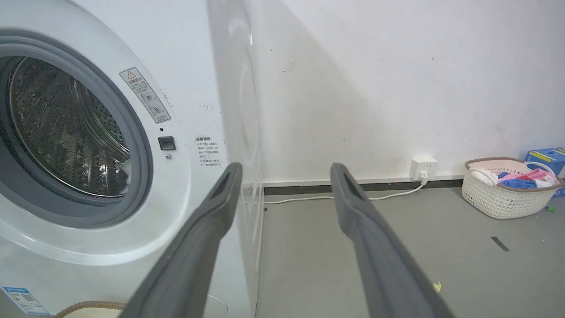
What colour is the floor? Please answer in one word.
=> Grey
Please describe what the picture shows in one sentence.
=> Two gripper fingers extend into view in front of an open front-loading washing machine, with a basket of items on a grey floor beside a white wall.
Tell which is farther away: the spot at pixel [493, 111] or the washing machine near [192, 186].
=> the spot at pixel [493, 111]
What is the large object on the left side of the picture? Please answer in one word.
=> Washer
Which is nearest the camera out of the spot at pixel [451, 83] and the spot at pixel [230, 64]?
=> the spot at pixel [230, 64]
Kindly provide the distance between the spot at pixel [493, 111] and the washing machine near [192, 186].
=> 44.4 in
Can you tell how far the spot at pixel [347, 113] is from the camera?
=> 33.1 in
